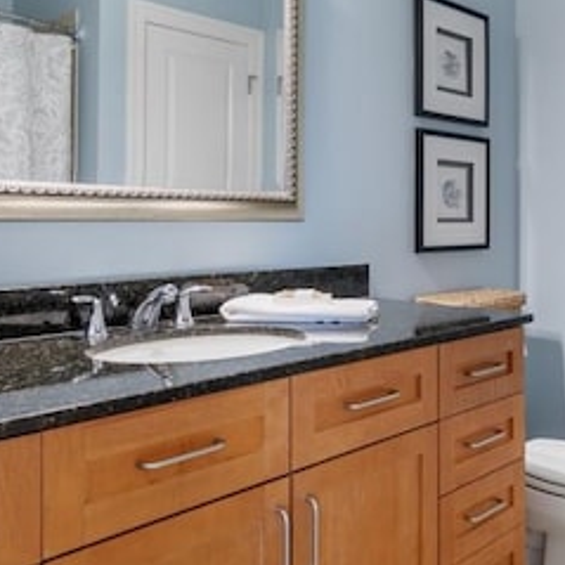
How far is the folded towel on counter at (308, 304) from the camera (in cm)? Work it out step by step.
Edge pixels: (219, 306), (378, 306)
Actual span ≈ 34.9 cm
Span in the image = 378 − 219 = 159 px
Focal length ≈ 680 px
Depth = focal length × actual span / span in the image = 680 × 34.9 / 159 = 149.3 cm
